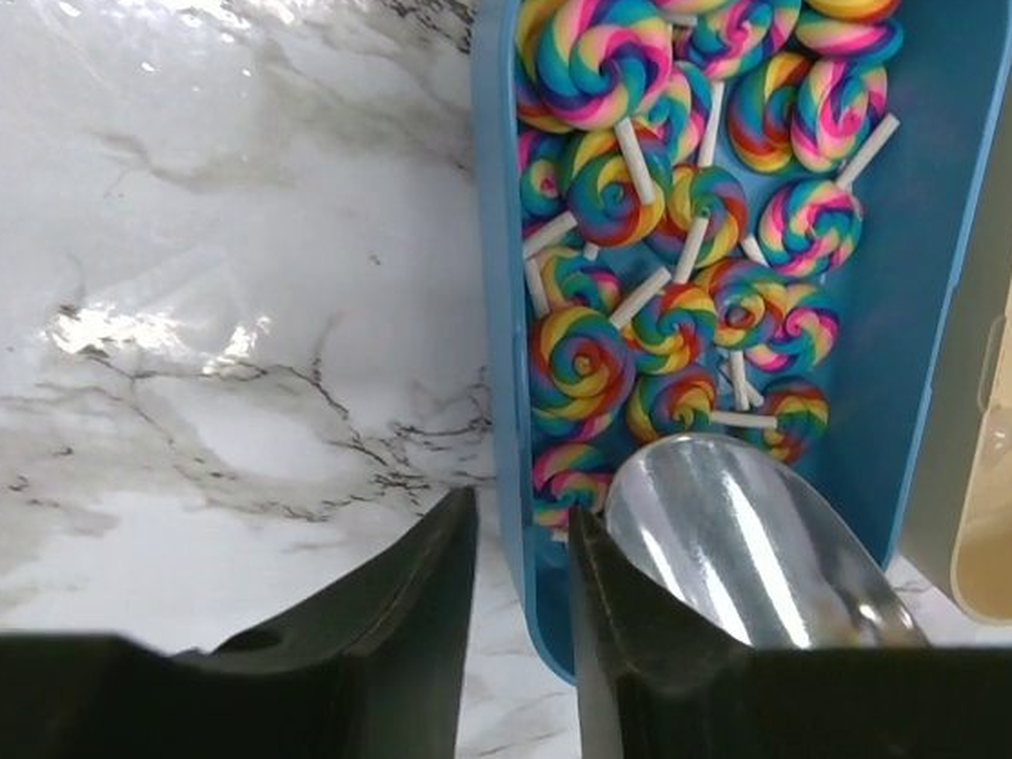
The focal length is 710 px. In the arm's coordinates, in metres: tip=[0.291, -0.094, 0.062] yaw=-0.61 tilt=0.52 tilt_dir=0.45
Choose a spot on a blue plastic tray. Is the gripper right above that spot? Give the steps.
Blue plastic tray: pixel (916, 193)
Going straight down, the gripper lands at: (490, 470)
Error right in the image: about 0.100 m
Error up in the image: about 0.061 m
Image right, in the arm's axes = (cos(yaw), sin(yaw)) = (cos(-0.61), sin(-0.61)) = (0.820, -0.573)
Image up, in the arm's axes = (-sin(yaw), cos(yaw)) = (0.573, 0.820)
Move = error right * image right + error up * image up = 0.100 * (0.820, -0.573) + 0.061 * (0.573, 0.820) = (0.117, -0.007) m
Target = tip + move = (0.291, -0.094) + (0.117, -0.007) = (0.408, -0.101) m
Length of the move = sqrt(0.117^2 + (-0.007)^2) = 0.117 m
Lined up (within 0.02 m)? 0.117 >= 0.02, so no
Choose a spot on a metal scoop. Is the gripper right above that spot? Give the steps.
Metal scoop: pixel (707, 514)
Going straight down, the gripper lands at: (490, 470)
Error right in the image: about 0.050 m
Error up in the image: about -0.010 m
Image right, in the arm's axes = (cos(yaw), sin(yaw)) = (cos(-0.61), sin(-0.61)) = (0.820, -0.573)
Image up, in the arm's axes = (-sin(yaw), cos(yaw)) = (0.573, 0.820)
Move = error right * image right + error up * image up = 0.050 * (0.820, -0.573) + (-0.010) * (0.573, 0.820) = (0.035, -0.037) m
Target = tip + move = (0.291, -0.094) + (0.035, -0.037) = (0.326, -0.131) m
Length of the move = sqrt(0.035^2 + (-0.037)^2) = 0.051 m
Lined up (within 0.02 m)? 0.051 >= 0.02, so no
